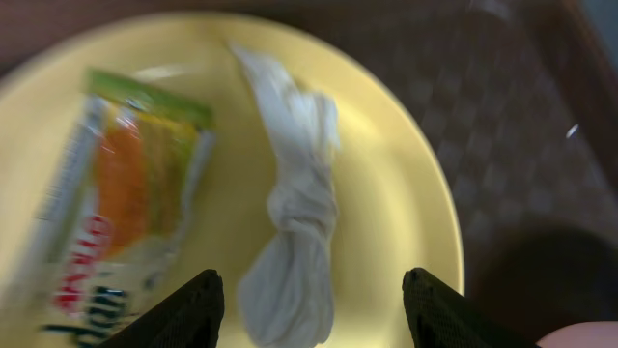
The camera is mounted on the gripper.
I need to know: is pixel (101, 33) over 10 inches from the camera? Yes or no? No
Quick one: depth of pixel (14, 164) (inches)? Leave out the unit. 4.3
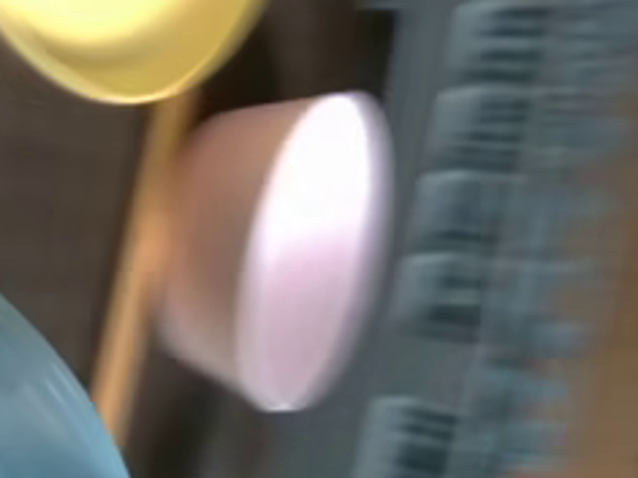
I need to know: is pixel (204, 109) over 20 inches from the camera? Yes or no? No
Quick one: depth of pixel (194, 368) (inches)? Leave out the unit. 14.3
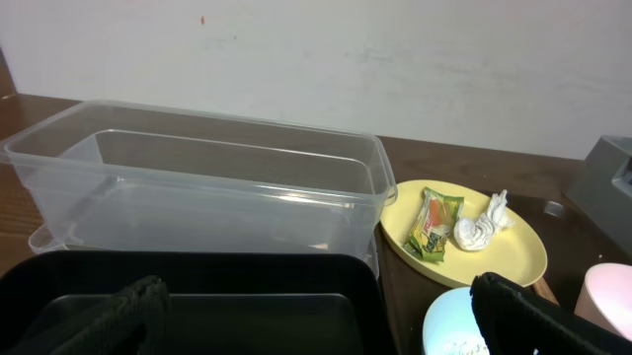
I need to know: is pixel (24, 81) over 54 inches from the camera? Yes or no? No
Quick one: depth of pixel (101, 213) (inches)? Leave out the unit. 10.9
